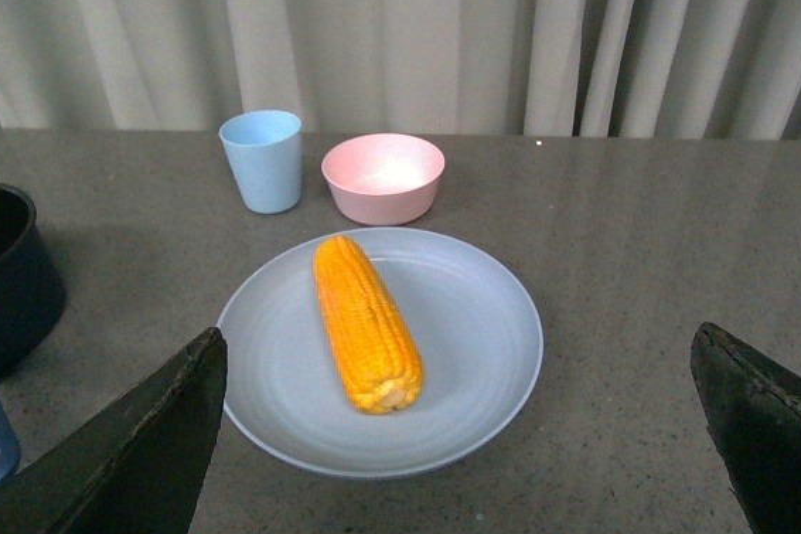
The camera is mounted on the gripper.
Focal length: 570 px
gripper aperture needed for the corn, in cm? ~4.8 cm
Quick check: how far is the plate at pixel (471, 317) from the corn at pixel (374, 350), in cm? ~10.6 cm
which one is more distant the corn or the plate The plate
